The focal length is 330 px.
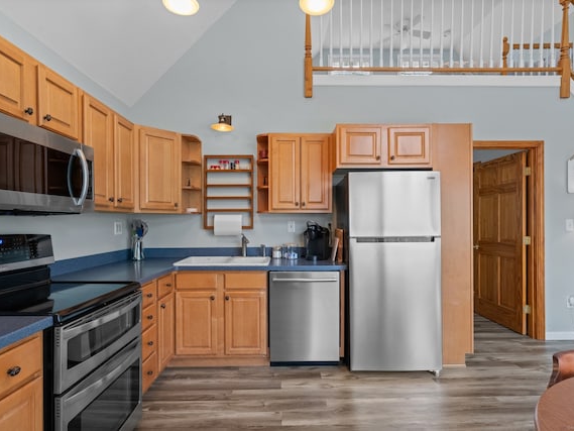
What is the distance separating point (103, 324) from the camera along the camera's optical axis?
165cm

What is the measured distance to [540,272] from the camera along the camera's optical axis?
3.50 metres

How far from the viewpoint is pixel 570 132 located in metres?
3.52

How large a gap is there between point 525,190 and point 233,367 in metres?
3.55

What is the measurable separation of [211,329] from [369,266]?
1.46m

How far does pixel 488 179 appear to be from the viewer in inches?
171

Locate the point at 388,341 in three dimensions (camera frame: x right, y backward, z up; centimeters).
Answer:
(84, -276, -104)

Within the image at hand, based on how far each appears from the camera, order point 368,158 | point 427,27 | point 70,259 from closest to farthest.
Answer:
point 70,259
point 368,158
point 427,27

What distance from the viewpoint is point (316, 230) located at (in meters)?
3.27

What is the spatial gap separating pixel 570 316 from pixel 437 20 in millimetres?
4428

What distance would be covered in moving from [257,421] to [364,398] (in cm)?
80

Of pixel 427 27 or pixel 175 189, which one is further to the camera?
pixel 427 27

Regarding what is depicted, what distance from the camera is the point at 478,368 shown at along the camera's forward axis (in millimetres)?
2874

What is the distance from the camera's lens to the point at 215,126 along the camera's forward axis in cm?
330

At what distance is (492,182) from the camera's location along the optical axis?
14.0 feet

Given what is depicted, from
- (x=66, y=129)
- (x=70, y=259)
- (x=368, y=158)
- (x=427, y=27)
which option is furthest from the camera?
(x=427, y=27)

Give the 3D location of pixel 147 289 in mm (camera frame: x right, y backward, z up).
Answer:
(-995, -2388, -526)

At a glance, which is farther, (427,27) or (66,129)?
(427,27)

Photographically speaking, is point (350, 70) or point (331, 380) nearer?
point (331, 380)

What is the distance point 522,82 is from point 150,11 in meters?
3.71

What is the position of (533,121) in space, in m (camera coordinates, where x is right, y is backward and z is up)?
(2.61, -3.53, 0.99)

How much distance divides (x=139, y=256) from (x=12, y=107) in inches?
76.6

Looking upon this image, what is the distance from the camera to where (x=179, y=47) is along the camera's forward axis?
3.44 meters
